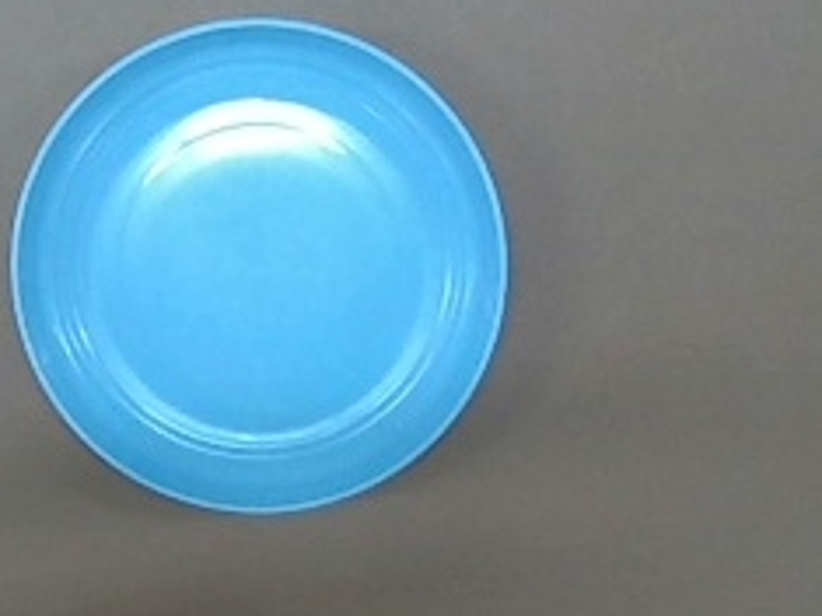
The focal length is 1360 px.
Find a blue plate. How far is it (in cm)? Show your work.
Pixel: (260, 225)
Edges: (15, 264), (505, 264)
Size in the image = 505 - 15 = 490 px
True size ≈ 19.6 cm
Depth = focal length · true size / size in the image = 1360 · 19.6 / 490 = 54.4 cm
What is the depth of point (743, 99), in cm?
56.2
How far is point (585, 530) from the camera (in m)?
0.584
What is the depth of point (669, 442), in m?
0.580
